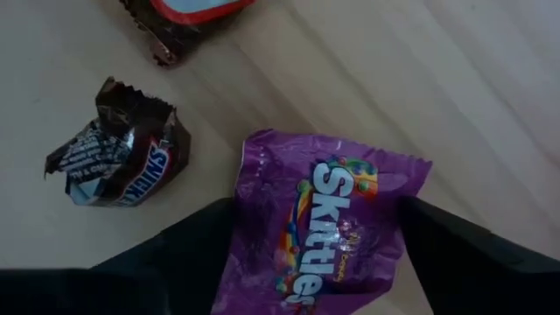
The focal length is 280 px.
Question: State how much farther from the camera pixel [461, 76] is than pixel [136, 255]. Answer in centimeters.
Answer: 3.8 cm.

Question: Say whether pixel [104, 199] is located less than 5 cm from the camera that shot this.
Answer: No.

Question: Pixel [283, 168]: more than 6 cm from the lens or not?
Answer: Yes.

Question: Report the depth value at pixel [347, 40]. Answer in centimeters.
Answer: 9.9 cm.

